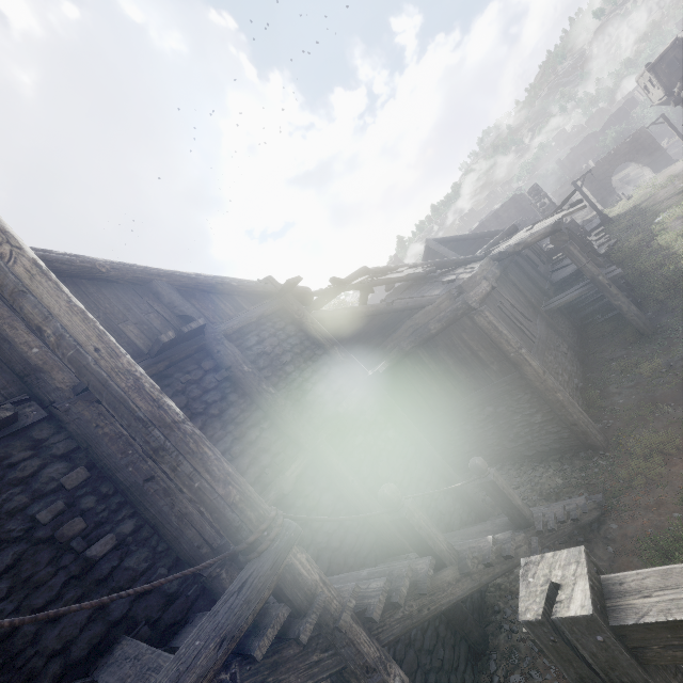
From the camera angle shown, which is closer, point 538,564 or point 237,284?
point 538,564

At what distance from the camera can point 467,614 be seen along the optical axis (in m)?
6.30

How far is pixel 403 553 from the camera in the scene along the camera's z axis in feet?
20.3

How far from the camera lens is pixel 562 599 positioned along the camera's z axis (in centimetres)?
130

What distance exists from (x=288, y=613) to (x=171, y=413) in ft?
6.29

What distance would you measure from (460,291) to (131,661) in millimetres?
9783

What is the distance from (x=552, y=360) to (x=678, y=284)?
658 cm

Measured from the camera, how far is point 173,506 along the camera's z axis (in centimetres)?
457

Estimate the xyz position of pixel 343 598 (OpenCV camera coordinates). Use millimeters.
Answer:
(15, 2349, 3125)

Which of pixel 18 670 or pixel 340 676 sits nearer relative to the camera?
pixel 340 676

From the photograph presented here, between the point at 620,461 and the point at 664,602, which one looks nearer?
the point at 664,602

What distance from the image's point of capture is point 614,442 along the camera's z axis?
27.9 ft

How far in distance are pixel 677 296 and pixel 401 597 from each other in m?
15.1

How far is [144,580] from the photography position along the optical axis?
4.05 m

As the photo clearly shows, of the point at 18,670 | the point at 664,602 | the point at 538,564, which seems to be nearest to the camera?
the point at 664,602

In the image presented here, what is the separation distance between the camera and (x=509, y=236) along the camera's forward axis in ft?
49.5

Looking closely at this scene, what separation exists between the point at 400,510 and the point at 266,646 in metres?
2.09

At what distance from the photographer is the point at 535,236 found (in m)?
12.3

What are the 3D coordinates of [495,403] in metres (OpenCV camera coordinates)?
(4.47, 1.81, 9.89)

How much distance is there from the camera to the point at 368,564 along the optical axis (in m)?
5.82

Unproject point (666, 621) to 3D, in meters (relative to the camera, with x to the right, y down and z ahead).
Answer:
(1.07, 0.92, 1.12)

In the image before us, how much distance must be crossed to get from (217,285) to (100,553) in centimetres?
488

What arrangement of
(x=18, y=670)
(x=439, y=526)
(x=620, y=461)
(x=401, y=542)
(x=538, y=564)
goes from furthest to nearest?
(x=620, y=461) > (x=439, y=526) > (x=401, y=542) > (x=18, y=670) > (x=538, y=564)
